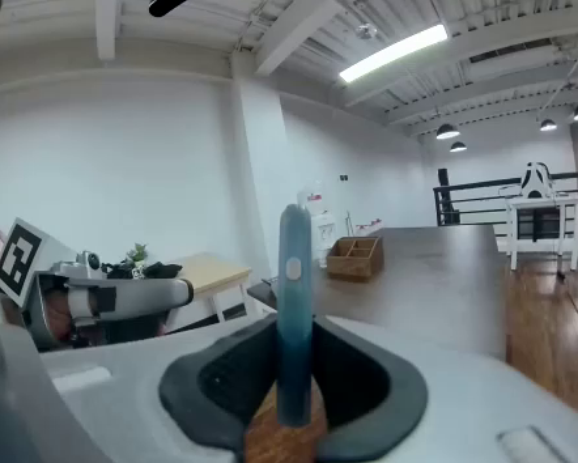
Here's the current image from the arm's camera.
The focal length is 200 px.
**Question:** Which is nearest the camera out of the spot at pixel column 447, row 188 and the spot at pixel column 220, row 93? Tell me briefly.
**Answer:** It's the spot at pixel column 220, row 93.

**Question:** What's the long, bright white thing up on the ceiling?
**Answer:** A light fixture

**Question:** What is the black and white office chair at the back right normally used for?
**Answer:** It's normally used for sitting on, usually at a desk.

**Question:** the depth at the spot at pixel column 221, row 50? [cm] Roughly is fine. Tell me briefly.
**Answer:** It's roughly 177 centimetres from the lens.

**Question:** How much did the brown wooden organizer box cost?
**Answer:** Can't tell from the photo.

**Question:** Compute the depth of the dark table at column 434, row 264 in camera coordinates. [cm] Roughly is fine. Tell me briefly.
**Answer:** I'd estimate 67 centimetres.

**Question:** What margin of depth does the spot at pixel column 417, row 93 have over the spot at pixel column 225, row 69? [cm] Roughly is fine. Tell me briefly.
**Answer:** Depth difference is 142 centimetres.

